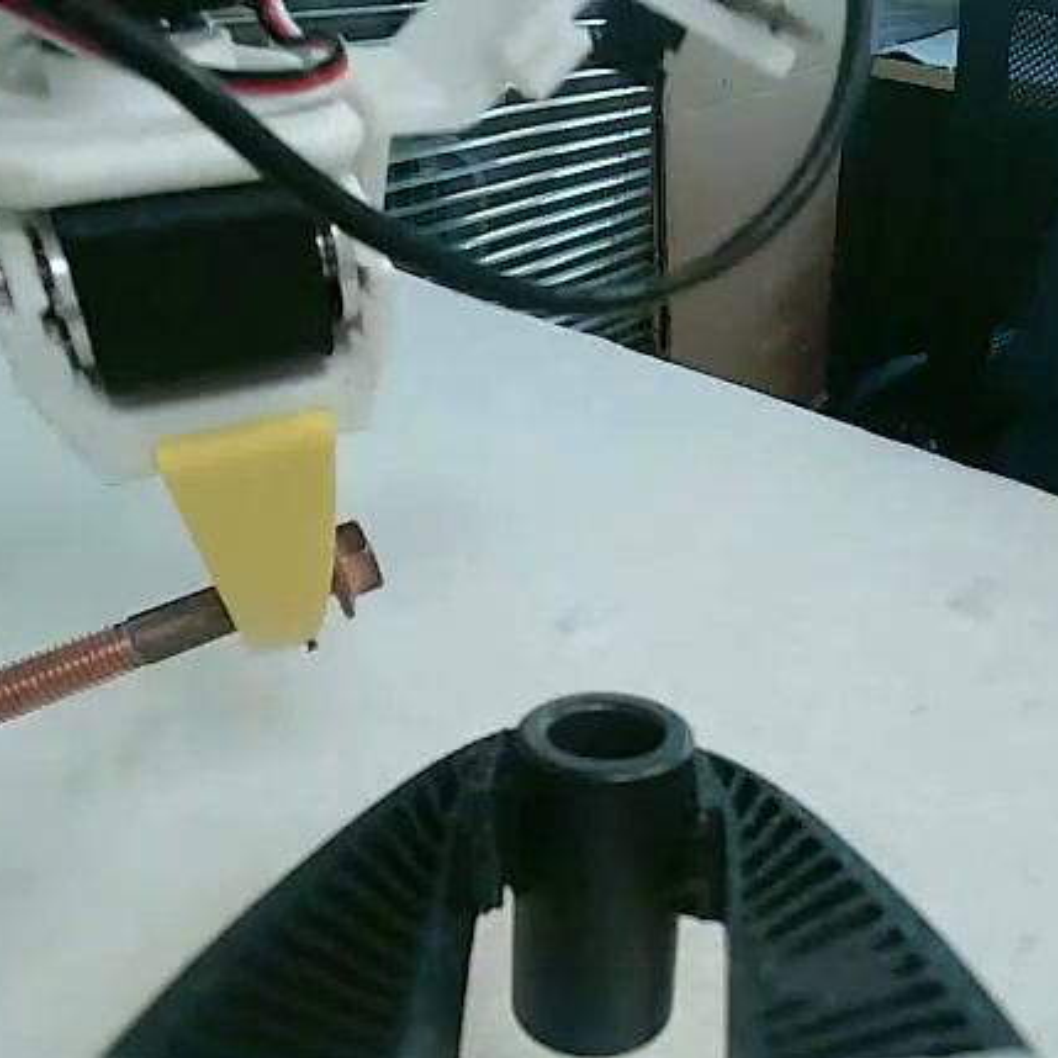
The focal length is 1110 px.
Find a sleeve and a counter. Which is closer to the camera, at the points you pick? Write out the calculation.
Sleeve: at (602, 861), depth ≈ 12.1 cm
Counter: at (982, 617), depth ≈ 37.6 cm
Compare the depths: 12.1 < 37.6
Answer: sleeve
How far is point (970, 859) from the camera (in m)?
0.285
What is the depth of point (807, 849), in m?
0.112
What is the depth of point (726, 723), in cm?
32.5
